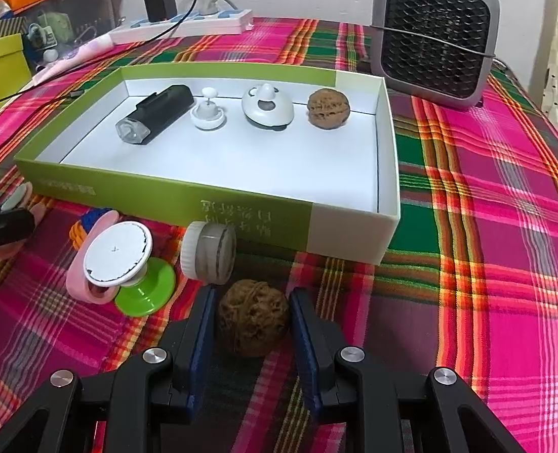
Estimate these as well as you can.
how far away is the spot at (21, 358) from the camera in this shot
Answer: 10.8 cm
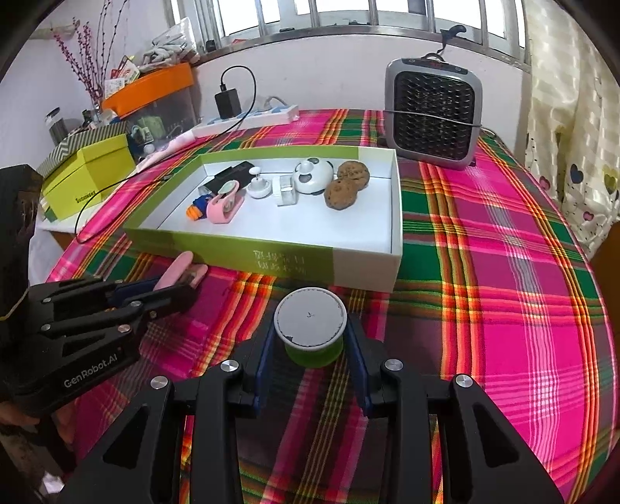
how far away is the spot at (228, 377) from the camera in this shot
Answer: 7.1 cm
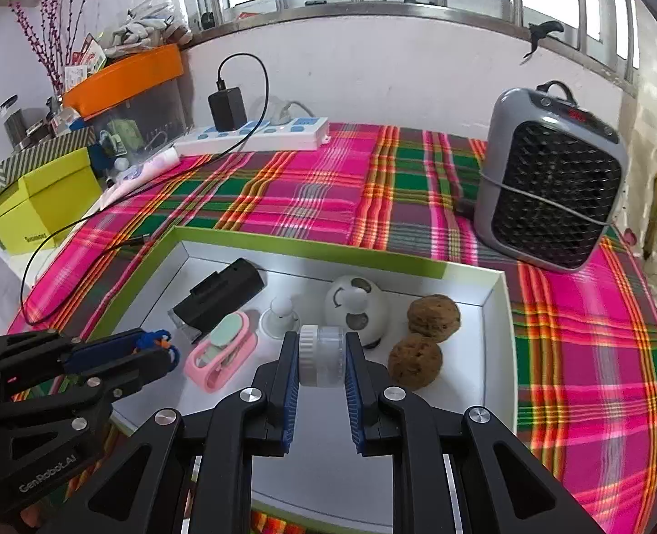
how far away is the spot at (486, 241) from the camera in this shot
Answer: 19.8 cm
